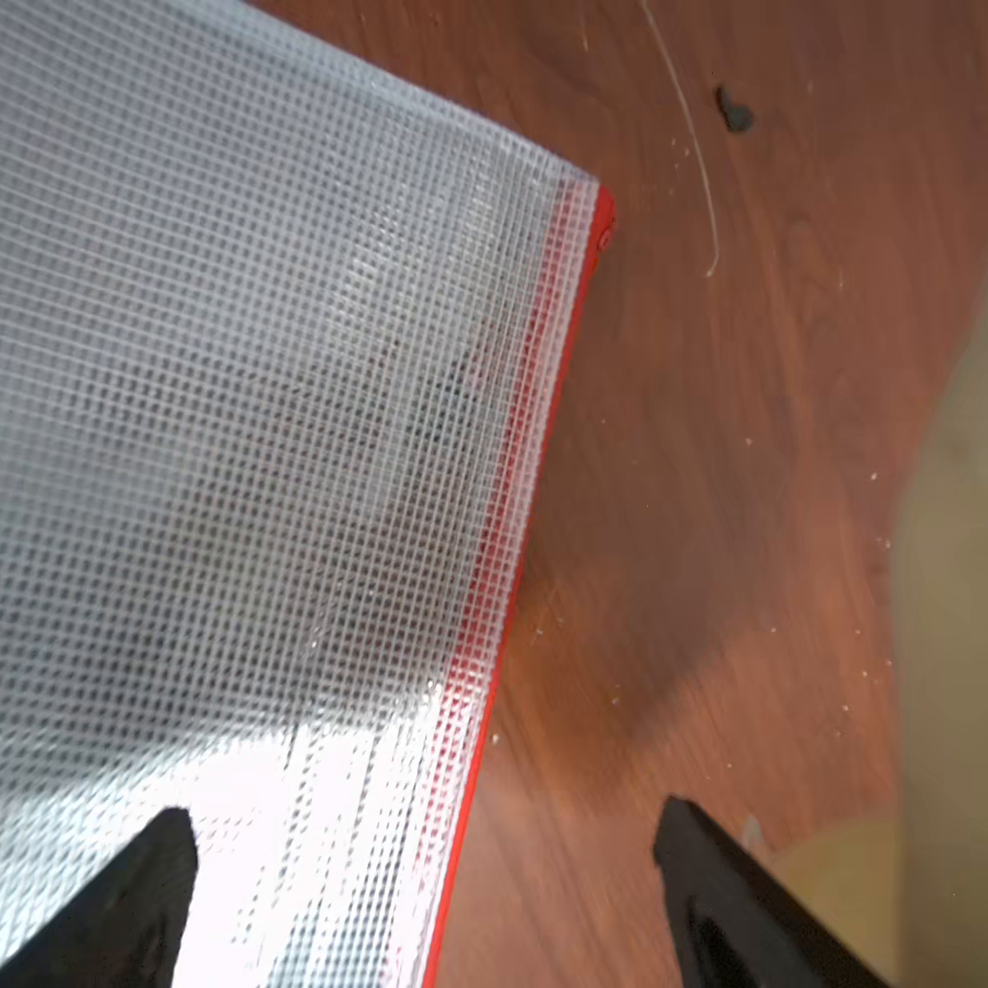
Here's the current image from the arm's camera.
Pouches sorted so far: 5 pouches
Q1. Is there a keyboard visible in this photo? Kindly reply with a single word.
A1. No

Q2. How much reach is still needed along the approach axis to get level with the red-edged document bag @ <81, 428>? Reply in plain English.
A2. Approximately 0.057 m.

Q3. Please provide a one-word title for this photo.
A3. Pouch

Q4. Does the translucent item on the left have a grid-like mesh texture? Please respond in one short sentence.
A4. Yes, it has a grid-like mesh texture.

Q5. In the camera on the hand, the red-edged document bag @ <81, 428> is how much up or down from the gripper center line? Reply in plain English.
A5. 0.045 m up relative to the gripper axis.

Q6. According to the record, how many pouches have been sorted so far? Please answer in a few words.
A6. 5 pouches

